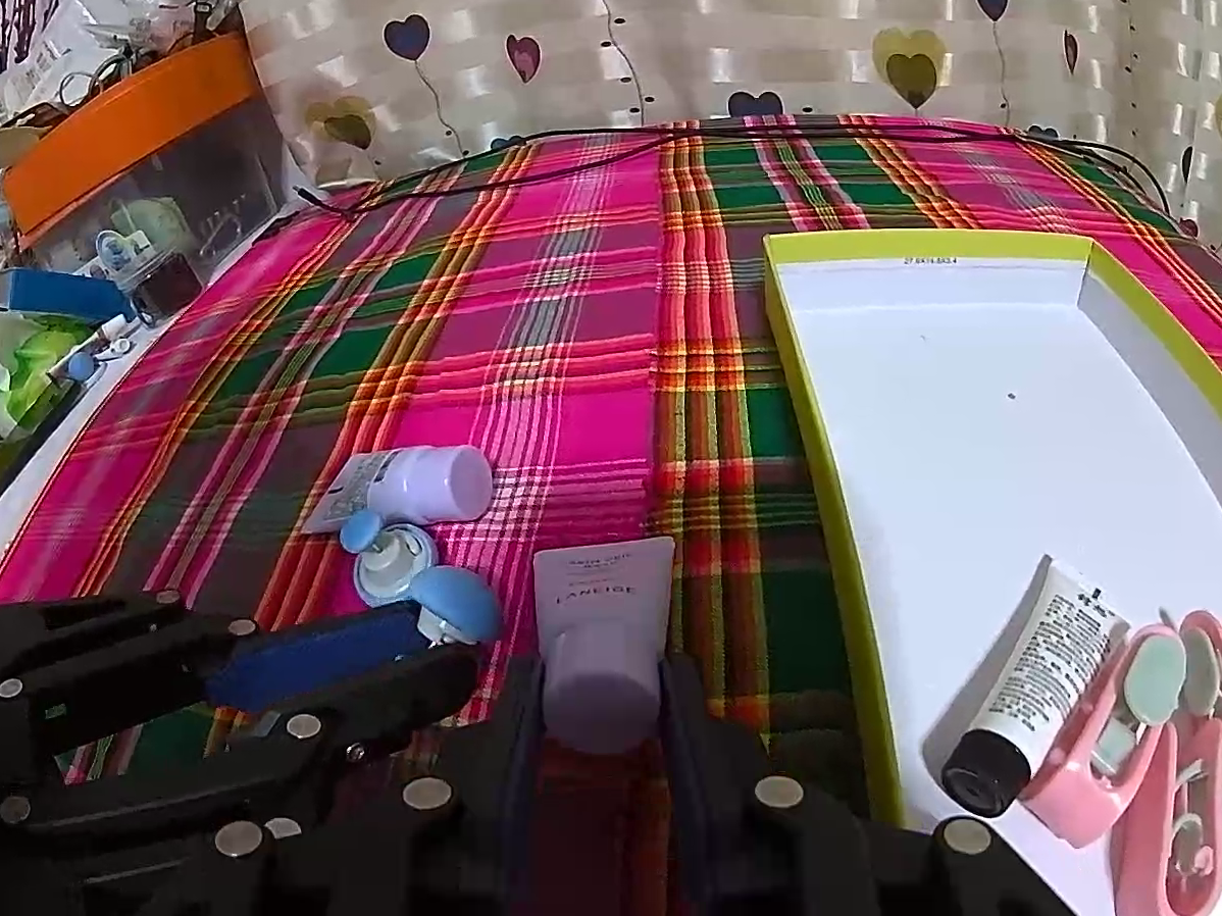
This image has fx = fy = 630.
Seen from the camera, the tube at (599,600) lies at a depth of 132 millimetres.
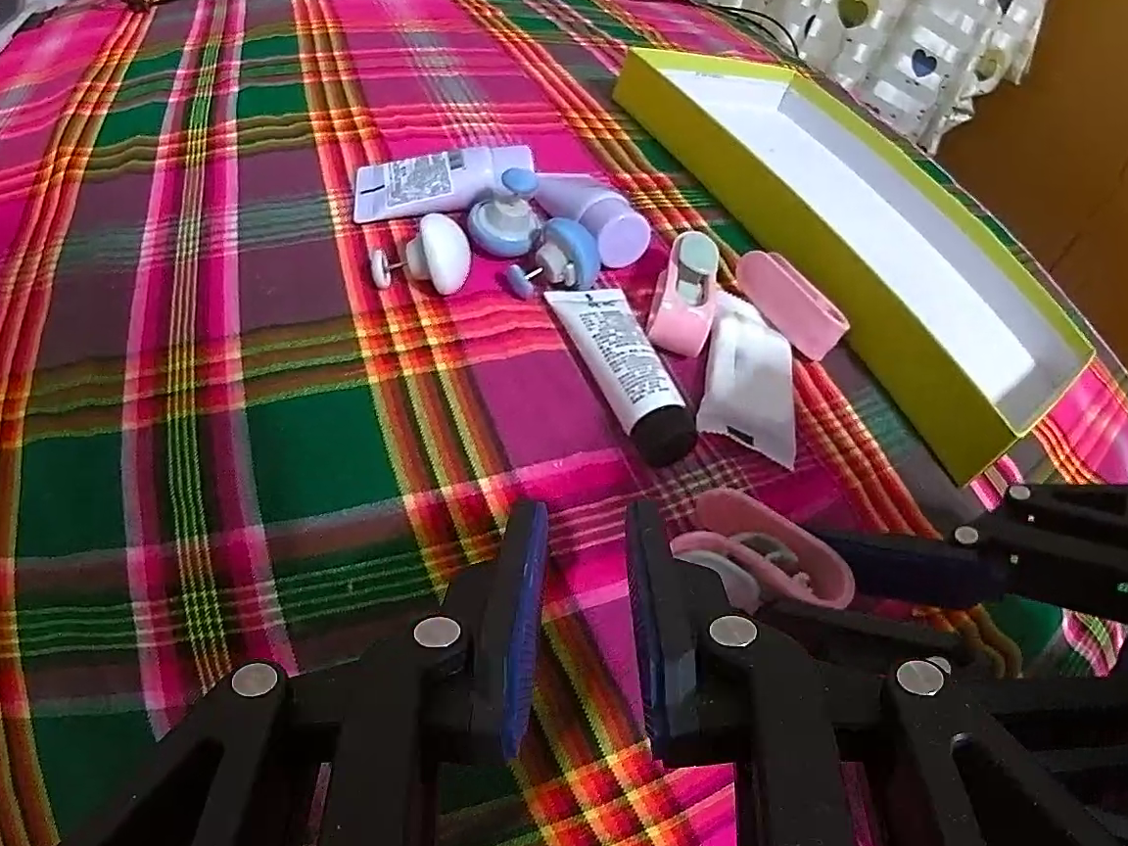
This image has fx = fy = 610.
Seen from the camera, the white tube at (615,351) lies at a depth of 182 millimetres.
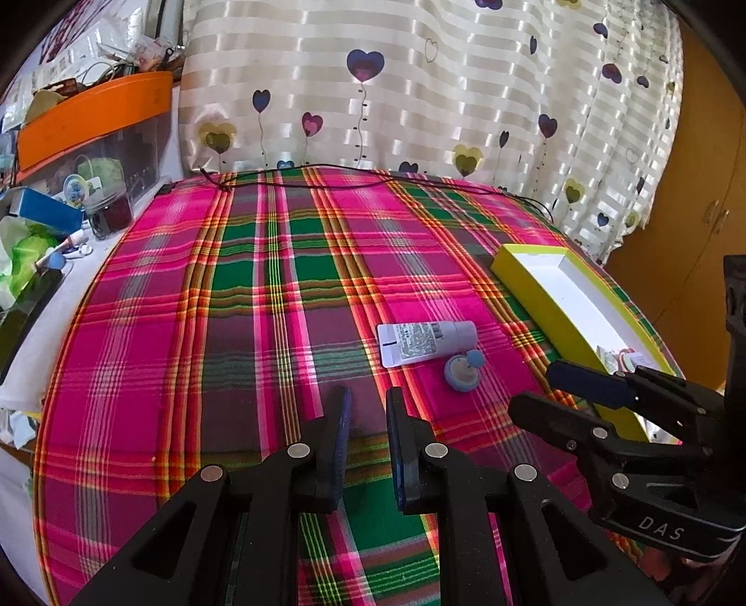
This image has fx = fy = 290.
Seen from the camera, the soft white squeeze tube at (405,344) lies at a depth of 198 millimetres.
